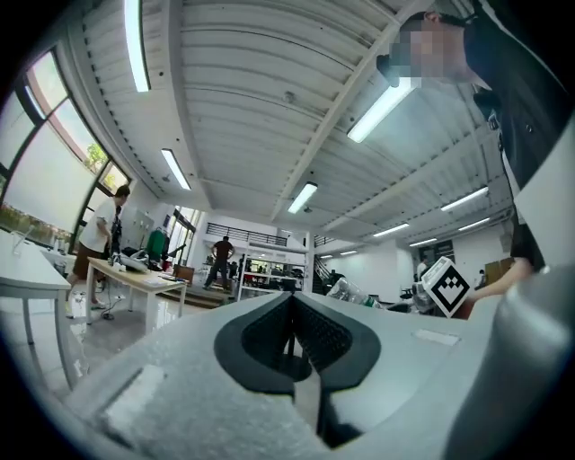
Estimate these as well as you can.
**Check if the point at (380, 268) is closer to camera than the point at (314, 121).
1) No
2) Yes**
1

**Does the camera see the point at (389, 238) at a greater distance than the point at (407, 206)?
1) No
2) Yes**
2

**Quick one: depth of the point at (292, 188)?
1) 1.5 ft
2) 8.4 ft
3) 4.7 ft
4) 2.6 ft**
2

